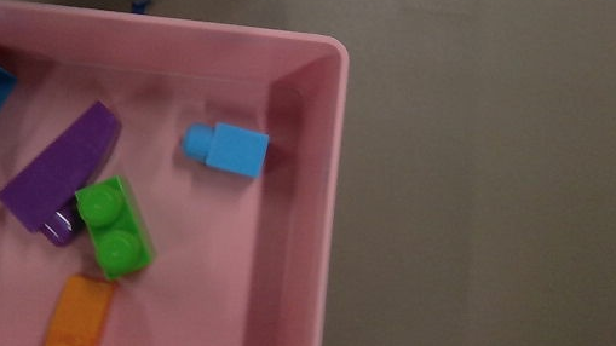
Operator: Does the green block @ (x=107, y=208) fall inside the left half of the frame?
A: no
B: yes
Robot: B: yes
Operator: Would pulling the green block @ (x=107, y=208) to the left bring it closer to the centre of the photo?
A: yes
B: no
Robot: B: no
